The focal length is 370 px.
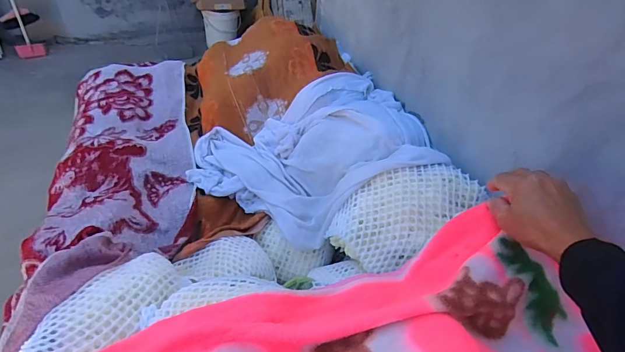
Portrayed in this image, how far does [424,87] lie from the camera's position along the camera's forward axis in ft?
2.61

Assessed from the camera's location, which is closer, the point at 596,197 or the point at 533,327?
the point at 533,327

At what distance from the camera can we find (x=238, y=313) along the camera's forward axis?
0.43 meters

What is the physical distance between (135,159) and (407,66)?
69.6 cm

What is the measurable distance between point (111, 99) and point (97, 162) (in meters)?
0.34

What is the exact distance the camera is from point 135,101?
1.17 meters

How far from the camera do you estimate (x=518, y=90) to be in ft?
1.90

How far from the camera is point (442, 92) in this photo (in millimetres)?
745

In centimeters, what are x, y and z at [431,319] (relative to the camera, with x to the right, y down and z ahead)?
(12.3, 14.8, 38.3)

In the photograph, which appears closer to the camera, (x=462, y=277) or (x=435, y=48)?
(x=462, y=277)

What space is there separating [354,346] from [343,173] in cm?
39.8

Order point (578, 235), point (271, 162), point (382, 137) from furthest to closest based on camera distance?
point (271, 162) → point (382, 137) → point (578, 235)

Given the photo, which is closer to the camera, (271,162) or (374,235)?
(374,235)

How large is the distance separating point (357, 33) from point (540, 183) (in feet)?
2.49

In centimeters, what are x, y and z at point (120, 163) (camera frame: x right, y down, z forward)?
(-47.1, -3.1, 90.6)

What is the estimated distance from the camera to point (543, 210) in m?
0.40

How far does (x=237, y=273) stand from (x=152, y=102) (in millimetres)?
778

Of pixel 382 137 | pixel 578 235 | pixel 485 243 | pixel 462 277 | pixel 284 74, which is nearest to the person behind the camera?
pixel 578 235

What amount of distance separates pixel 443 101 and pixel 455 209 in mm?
244

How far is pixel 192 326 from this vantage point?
42.2cm

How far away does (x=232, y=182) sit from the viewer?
2.809 ft

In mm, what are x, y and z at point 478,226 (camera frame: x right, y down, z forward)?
(225, 68, 501)

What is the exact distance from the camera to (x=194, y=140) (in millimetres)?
1009
